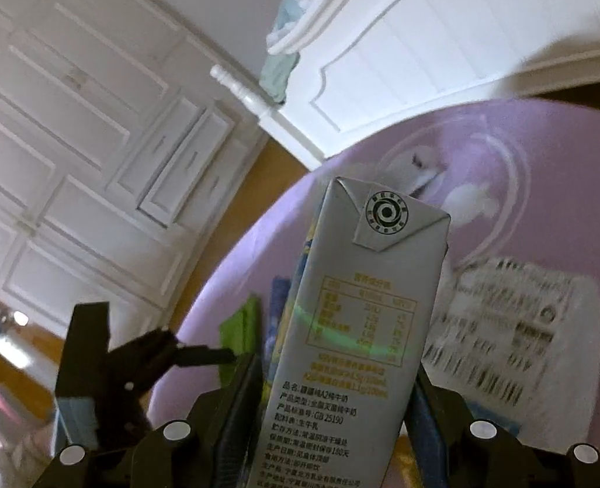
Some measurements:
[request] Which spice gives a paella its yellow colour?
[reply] Saffron
[request] the depth at point x=256, y=484?
[reply] 3.1 inches
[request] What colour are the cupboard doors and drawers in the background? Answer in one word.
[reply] White
[request] Does point x=289, y=31 fall at a range of less than 60 inches from the camera?
[reply] yep
[request] How far away does the white headboard at x=527, y=3 sit from the point where this was shot?
[reply] 22.3 inches
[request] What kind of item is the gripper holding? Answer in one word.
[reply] Carton
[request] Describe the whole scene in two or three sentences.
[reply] A black gripper is in front of a round purple surface, with a printed box upright between its jaws. A clear plastic package with a printed label and a small green item also lie on the surface. Behind it are white cupboards with drawers, a wooden floor and a white panelled piece of furniture that looks like a bed end.
